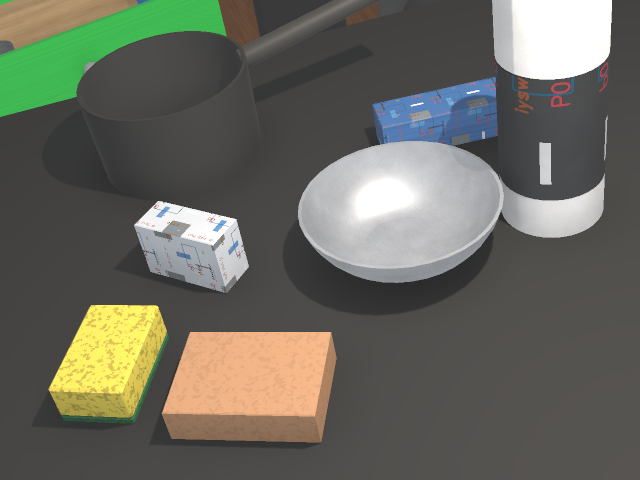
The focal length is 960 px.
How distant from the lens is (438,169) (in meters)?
0.865

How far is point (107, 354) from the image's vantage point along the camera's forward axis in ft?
2.420

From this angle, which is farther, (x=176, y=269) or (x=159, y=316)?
(x=176, y=269)

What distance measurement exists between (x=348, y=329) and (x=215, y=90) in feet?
1.261

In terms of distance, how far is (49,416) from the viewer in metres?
0.749

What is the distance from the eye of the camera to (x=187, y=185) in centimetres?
93.5

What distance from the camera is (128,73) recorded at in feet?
3.347

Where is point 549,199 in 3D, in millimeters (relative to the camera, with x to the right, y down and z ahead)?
(189, -33, 793)

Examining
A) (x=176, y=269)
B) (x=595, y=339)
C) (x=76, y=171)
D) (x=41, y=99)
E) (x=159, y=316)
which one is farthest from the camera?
(x=41, y=99)

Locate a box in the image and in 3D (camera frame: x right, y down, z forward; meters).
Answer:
(252, 387), at (-0.049, 0.107, 0.698)

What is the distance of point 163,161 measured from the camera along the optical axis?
914 millimetres

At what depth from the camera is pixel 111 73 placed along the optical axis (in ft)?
3.297

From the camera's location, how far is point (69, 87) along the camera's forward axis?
1706 millimetres

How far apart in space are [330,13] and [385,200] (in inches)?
8.53

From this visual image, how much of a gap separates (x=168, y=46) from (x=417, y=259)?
38.6 cm

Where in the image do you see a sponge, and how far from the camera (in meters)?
(110,364), 0.729 meters

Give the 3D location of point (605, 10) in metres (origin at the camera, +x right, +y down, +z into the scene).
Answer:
(0.208, -0.167, 0.701)

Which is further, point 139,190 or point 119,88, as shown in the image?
point 119,88

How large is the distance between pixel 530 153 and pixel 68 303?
1.368ft
